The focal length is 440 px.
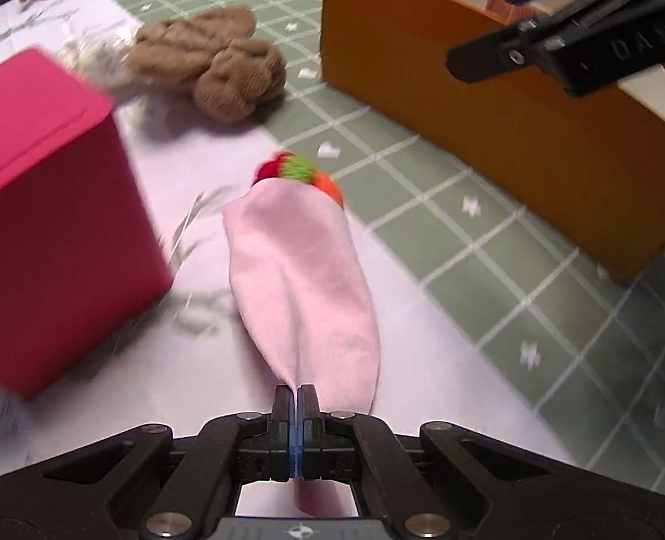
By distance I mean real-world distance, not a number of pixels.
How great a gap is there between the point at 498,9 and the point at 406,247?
0.838 ft

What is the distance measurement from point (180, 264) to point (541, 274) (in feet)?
0.728

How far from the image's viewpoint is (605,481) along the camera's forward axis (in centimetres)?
6.3

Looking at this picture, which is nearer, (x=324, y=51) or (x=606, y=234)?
(x=606, y=234)

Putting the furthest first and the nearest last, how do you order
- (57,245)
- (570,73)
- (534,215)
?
(534,215)
(57,245)
(570,73)

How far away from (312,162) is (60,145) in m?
0.190

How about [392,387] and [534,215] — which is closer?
[392,387]

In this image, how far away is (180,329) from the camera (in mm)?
222

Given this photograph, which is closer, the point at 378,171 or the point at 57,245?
the point at 57,245

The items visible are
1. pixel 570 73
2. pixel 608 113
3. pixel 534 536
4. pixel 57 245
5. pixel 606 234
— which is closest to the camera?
pixel 534 536

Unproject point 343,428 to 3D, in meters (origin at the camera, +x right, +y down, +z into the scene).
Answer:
(0.003, 0.040, 0.107)

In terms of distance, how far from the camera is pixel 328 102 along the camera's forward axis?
0.342 meters

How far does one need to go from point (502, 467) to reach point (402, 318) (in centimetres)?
15.7

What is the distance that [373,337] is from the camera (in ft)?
0.649

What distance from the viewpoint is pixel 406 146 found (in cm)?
31.7

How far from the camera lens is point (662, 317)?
249mm

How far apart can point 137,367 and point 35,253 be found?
0.086m

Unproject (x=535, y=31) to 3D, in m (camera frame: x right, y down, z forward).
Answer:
(0.073, -0.085, 0.128)

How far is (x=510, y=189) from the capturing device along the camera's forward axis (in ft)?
0.960

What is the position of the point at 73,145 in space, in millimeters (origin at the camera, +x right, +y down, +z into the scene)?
(-93, -47, 136)

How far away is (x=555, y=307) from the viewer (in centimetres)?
24.7

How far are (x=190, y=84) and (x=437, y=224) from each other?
0.204 metres

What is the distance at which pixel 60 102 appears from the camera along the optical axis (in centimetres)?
14.5
